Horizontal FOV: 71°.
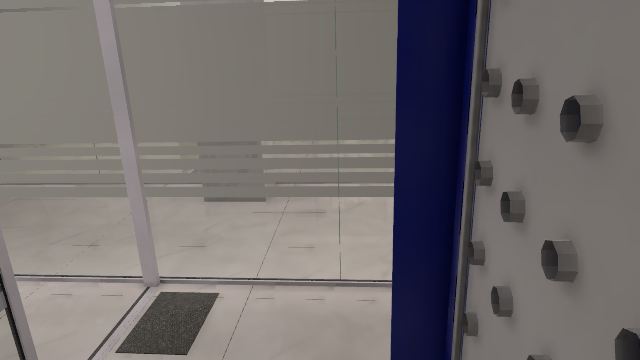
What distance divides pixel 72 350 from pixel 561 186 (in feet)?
7.99

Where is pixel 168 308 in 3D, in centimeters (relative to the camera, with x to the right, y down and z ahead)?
(-79.9, 67.8, 235.3)

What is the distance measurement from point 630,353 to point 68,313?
2743mm

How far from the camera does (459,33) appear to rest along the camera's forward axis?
0.20m

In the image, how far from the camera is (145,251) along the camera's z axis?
249.5cm

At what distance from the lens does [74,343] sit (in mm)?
2116

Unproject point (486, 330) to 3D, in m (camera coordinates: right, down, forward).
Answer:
(0.062, 0.056, 0.165)

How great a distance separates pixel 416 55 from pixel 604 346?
0.15 m

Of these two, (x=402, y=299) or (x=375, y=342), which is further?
(x=375, y=342)

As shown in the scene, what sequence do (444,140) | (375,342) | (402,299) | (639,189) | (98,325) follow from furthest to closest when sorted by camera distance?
(98,325) > (375,342) > (402,299) > (444,140) > (639,189)

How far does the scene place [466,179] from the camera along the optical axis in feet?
0.59

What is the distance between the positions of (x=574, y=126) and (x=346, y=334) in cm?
215.3

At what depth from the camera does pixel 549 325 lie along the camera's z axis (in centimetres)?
11.0

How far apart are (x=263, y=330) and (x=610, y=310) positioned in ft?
7.28

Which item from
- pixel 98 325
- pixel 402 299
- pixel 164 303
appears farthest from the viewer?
pixel 164 303

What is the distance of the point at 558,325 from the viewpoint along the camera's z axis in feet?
0.34

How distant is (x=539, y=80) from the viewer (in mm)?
115

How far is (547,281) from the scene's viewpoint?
11.1 centimetres

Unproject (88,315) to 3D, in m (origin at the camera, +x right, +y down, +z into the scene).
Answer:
(-1.208, 0.707, 2.326)

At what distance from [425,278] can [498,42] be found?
0.443 feet

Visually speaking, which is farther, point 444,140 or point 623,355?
point 444,140

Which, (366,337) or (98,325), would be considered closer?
(366,337)

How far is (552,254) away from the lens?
0.343ft
